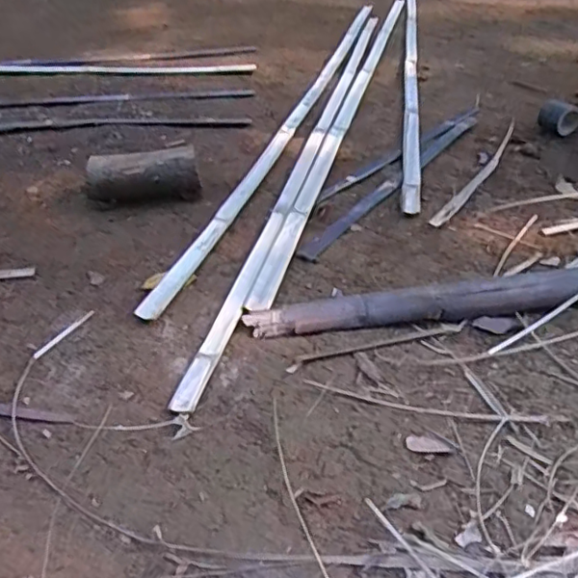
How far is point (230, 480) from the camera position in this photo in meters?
0.916

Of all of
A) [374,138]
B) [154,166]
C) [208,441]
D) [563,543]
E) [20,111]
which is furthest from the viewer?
[20,111]

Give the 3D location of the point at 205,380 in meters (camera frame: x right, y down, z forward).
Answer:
(-0.149, 0.163, 1.095)

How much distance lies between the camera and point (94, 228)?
5.068 ft

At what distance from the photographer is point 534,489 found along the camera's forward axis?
2.844 ft

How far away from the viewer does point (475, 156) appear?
5.877 ft

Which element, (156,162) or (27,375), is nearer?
(27,375)

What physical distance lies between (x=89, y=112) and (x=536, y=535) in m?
1.948

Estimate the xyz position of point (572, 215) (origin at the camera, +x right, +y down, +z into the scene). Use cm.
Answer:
(70.4, -18.3, 151.4)

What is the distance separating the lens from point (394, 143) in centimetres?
190.9

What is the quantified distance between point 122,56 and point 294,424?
220.3cm

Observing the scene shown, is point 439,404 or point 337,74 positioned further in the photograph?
point 337,74

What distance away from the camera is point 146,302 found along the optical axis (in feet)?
4.188

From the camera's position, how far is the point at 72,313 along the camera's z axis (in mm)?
1275

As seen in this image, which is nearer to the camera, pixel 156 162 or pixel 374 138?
pixel 156 162

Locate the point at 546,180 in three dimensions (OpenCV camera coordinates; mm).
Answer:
(705, -296, 1670)

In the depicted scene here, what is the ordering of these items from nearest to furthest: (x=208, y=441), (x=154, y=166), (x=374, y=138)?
(x=208, y=441) → (x=154, y=166) → (x=374, y=138)

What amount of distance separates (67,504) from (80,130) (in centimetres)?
146.6

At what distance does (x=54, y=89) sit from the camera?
243.2 cm

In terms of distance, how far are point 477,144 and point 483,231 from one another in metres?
0.511

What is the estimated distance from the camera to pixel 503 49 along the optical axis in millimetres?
2504

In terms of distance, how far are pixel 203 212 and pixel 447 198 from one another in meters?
0.638

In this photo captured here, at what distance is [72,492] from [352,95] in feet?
5.659
